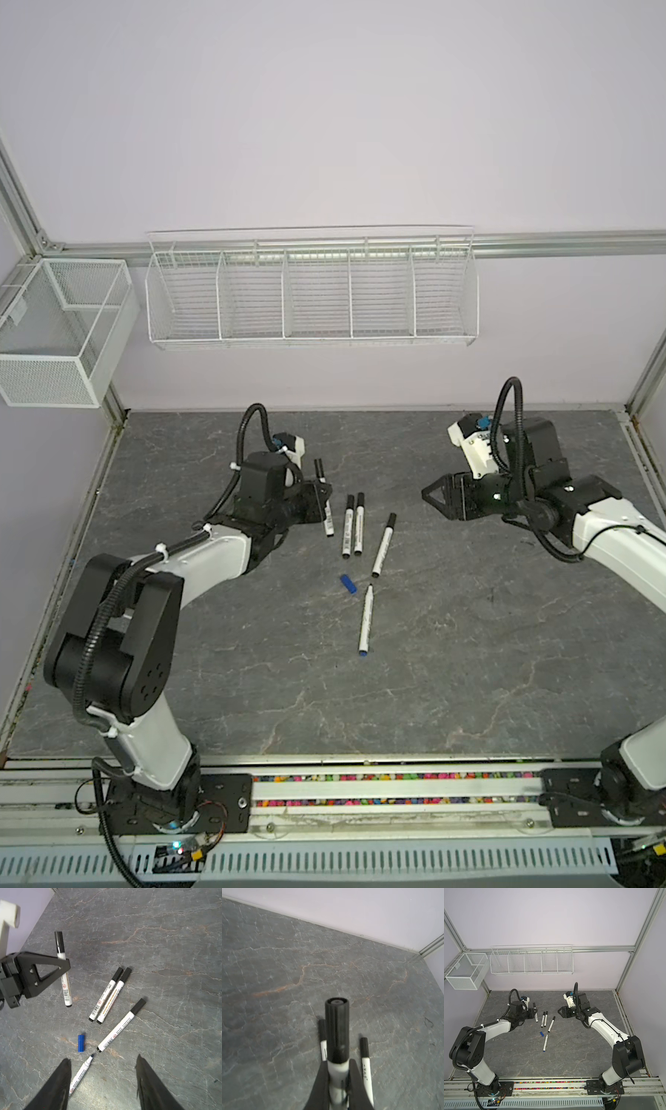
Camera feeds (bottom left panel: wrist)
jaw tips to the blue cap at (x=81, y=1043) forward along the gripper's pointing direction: 16 centimetres
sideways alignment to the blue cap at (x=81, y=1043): left 5 centimetres
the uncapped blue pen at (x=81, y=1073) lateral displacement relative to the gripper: left 4 centimetres
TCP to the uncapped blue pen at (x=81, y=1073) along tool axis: 12 centimetres
